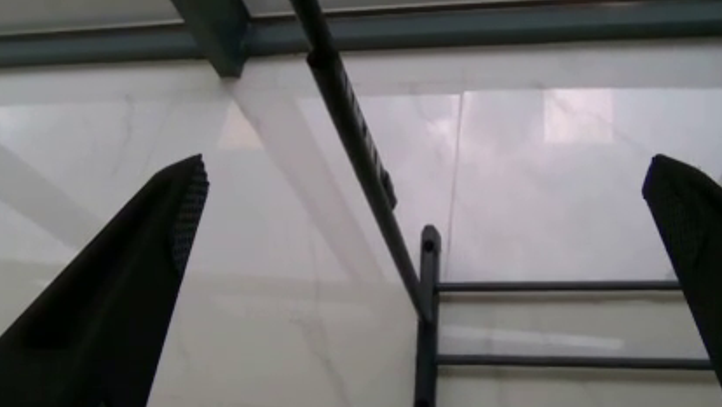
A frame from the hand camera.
The distance between the lens and pixel (647, 379) is 96 centimetres.
The distance from pixel (246, 81) to pixel (609, 6) is 88 centimetres.
Measured from the camera, pixel (88, 30) is 154 centimetres away.
Seen from the camera, pixel (320, 60) lies at a depth of 47 centimetres.
Measured from the camera, pixel (330, 175) is 128 centimetres away.
The 3D distance between pixel (88, 30) and pixel (320, 60) comes to 133 centimetres.
From the viewpoint of this photo, pixel (609, 6) is 124 centimetres away.
